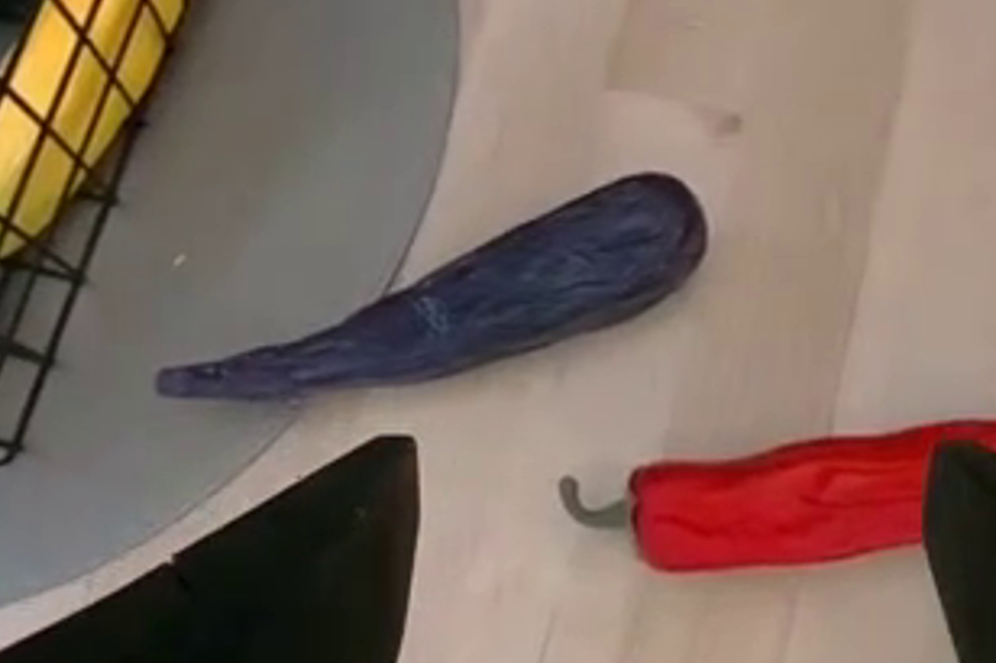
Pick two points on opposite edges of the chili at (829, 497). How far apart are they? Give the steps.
Physical span ≈ 3.3 cm
Endpoints: (821, 437), (838, 559)
Span in pixels = √((838 - 821)² + (559 - 437)²) = 123 px
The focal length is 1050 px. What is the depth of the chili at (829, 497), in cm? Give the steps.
Distance from the camera = focal length × physical span / span in pixels = 1050 × 3.3 / 123 = 28.2 cm
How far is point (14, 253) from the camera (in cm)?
34.5
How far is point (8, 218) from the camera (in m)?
0.290
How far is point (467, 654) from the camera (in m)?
0.305
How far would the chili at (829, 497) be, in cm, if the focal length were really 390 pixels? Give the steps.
Distance from the camera = focal length × physical span / span in pixels = 390 × 3.3 / 123 = 10.5 cm
